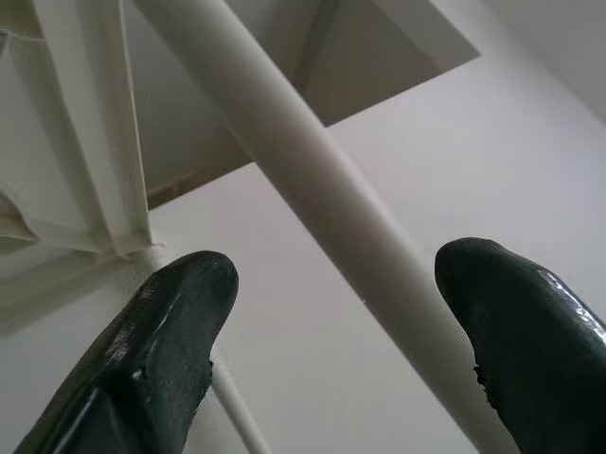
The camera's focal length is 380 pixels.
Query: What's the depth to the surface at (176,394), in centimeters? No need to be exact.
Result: I'd estimate 7 cm.
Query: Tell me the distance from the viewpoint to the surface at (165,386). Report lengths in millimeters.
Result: Estimated at 62 mm.
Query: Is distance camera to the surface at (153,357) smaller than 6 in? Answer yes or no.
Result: yes
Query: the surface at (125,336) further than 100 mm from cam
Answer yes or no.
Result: no
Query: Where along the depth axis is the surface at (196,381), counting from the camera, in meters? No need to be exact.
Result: I'd estimate 0.07 m.
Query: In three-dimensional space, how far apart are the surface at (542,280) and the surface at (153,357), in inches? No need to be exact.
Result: About 3 in.
